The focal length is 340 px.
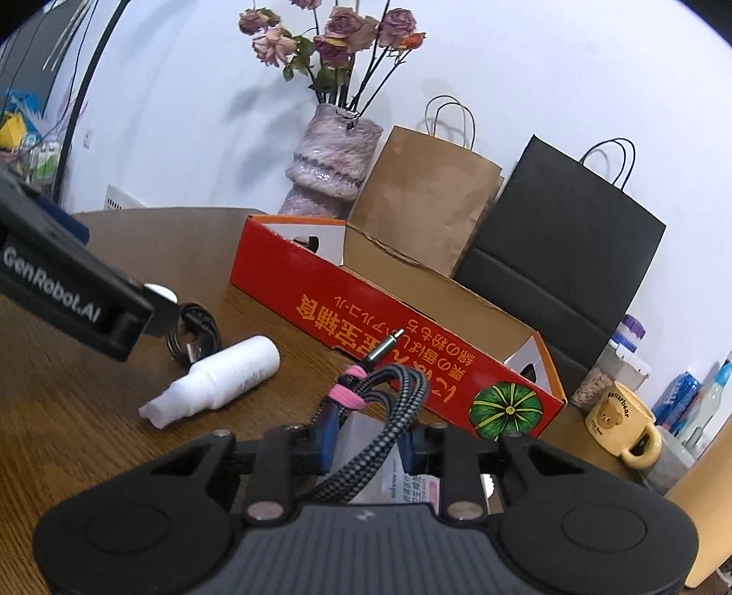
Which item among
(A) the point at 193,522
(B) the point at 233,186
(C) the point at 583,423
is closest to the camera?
(A) the point at 193,522

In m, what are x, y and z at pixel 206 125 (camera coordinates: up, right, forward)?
(0.542, -0.423, 0.704)

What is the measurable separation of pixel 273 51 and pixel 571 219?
523 mm

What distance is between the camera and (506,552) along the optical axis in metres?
0.043

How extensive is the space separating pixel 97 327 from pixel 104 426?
0.328 ft

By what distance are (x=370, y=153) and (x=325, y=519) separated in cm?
58.3

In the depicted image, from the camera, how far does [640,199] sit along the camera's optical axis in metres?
0.431

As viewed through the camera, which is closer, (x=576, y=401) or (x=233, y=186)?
(x=576, y=401)

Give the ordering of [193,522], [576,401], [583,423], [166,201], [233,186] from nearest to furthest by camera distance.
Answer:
[193,522] < [583,423] < [576,401] < [233,186] < [166,201]

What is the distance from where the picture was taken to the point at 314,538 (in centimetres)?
4.8

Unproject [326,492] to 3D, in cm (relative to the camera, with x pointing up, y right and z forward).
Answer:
(-4.9, -1.2, 9.4)

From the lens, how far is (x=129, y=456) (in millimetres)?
128

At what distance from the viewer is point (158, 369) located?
0.613ft

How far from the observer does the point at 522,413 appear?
0.253 m

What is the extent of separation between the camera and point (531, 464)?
0.231 ft

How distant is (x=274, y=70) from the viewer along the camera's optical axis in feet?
1.991

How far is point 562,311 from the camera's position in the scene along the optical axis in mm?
441

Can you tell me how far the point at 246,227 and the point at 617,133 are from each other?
2.088ft

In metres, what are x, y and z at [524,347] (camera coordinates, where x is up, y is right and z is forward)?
(-0.023, 0.220, 0.439)

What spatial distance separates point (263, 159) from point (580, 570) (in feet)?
2.668

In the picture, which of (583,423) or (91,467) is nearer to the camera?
(91,467)

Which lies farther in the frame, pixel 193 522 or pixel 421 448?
pixel 421 448

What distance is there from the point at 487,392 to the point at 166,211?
50.3 cm
